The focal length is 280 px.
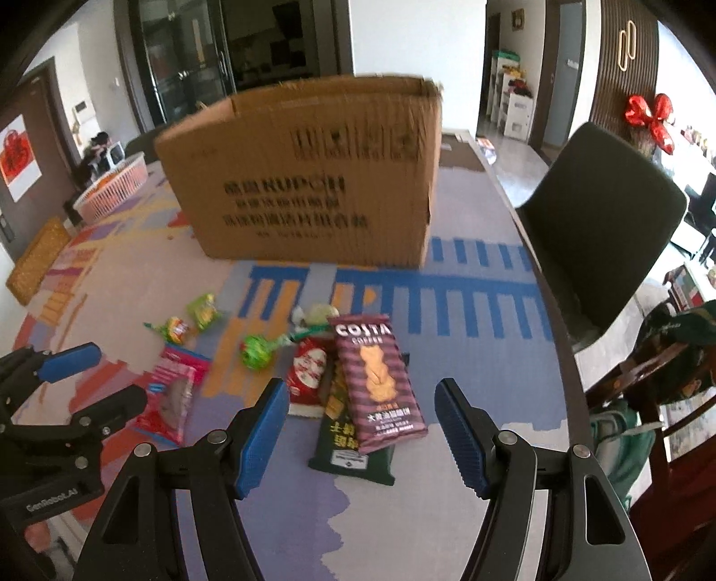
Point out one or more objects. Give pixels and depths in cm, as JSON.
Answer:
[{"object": "cardboard box", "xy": [313, 178], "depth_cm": 17.9}]

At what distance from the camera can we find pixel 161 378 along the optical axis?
0.173m

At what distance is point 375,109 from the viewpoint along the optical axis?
131 mm

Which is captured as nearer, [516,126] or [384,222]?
[384,222]

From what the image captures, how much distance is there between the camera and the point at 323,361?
18.1 centimetres

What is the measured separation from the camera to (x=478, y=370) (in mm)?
185

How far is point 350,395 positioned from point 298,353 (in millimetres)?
49

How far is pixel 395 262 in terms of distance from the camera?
0.785 feet

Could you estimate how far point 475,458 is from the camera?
6.8cm

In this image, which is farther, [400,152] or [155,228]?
[155,228]

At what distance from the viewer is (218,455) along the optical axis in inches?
2.49

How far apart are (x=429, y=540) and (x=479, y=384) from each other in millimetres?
113

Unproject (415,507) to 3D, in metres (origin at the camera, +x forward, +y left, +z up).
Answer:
(0.133, -0.032, -0.121)

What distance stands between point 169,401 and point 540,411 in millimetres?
276

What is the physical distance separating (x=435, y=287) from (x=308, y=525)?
0.209 metres

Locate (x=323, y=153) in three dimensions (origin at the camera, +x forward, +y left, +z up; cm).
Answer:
(16.1, 2.6, 10.2)

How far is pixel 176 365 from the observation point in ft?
0.590

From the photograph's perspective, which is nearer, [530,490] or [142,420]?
[530,490]
